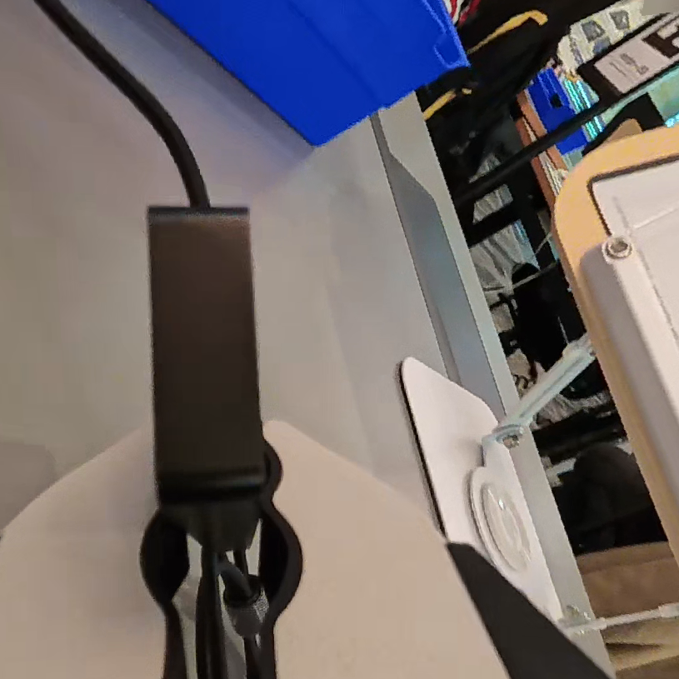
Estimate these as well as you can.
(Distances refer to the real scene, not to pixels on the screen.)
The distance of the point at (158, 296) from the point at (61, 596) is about 4.0cm.
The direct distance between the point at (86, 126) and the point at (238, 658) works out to 21.3cm.
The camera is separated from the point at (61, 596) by 7.5cm.
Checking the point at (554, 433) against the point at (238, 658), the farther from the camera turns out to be the point at (554, 433).
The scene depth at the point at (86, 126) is 27.6cm.
